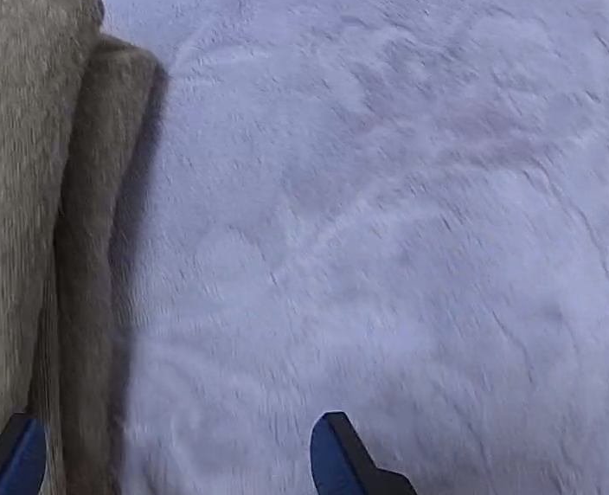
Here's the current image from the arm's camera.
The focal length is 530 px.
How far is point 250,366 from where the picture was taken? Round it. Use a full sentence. Looking through the camera, point 250,366 is about 15cm away.
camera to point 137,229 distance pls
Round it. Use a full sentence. Along the camera's viewing axis, point 137,229 is 16cm out.
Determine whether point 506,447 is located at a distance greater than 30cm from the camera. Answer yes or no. no
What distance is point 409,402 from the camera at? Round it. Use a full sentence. The depth at point 409,402 is 14cm.
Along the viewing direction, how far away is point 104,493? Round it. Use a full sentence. From the viewpoint of this photo, point 104,493 is 15cm away.
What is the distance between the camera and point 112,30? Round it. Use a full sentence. The distance from the camera to point 112,30 is 16cm.
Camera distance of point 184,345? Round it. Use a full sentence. The depth of point 184,345 is 15cm.
